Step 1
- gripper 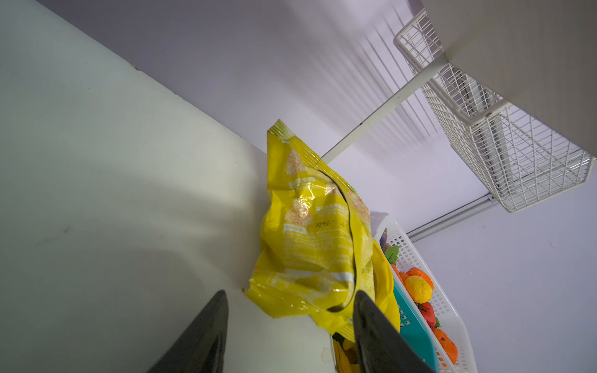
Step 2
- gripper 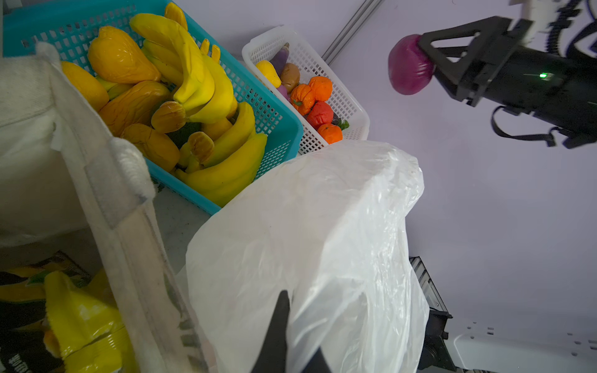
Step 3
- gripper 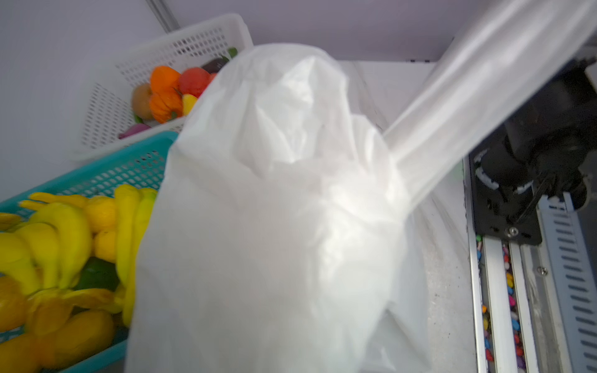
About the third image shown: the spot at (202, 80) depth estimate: 17 inches.
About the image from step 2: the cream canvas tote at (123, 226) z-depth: 5 inches.
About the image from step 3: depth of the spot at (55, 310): 9 inches.
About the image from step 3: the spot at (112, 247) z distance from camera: 11 inches.
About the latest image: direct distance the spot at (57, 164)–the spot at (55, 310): 13 inches.
